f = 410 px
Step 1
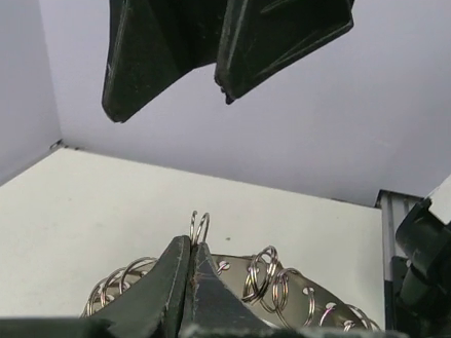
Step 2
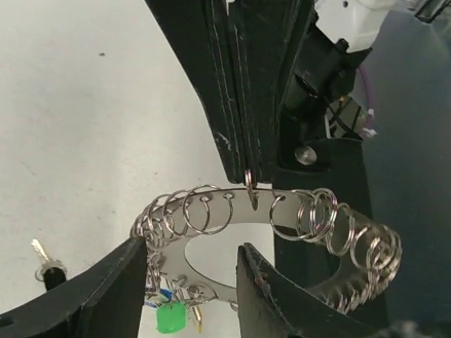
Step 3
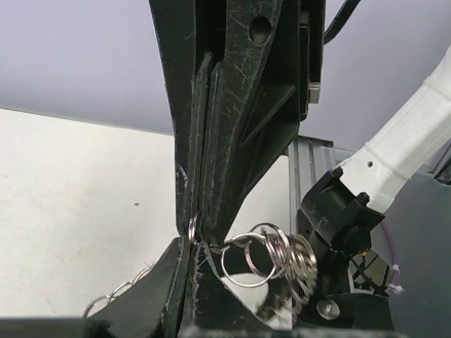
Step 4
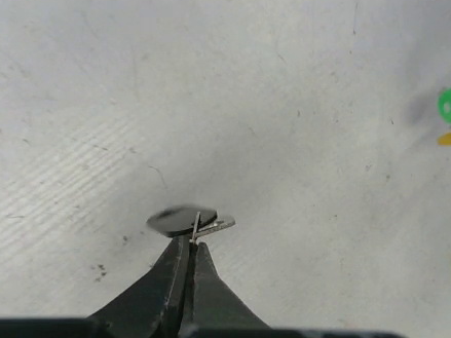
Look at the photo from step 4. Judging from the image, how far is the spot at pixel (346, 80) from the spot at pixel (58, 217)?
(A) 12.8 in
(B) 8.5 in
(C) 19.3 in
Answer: B
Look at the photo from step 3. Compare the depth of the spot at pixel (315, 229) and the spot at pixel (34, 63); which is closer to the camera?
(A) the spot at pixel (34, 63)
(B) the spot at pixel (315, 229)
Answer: B
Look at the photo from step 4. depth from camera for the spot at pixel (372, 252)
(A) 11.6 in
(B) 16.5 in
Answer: A
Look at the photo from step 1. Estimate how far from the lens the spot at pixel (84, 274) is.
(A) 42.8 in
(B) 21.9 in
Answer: B
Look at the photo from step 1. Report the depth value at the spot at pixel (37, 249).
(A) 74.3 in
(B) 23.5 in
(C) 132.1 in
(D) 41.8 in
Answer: B
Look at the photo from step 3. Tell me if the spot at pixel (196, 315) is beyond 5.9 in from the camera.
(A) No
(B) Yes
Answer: A
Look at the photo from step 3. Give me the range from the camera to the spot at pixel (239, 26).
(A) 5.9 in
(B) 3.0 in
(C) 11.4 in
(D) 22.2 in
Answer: A
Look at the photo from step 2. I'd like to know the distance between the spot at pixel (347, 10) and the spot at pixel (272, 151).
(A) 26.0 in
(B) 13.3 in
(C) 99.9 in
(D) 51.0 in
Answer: B
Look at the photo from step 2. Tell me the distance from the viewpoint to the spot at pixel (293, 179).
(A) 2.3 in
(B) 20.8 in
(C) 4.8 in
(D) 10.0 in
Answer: B
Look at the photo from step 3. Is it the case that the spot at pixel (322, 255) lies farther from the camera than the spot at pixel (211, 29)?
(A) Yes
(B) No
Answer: A
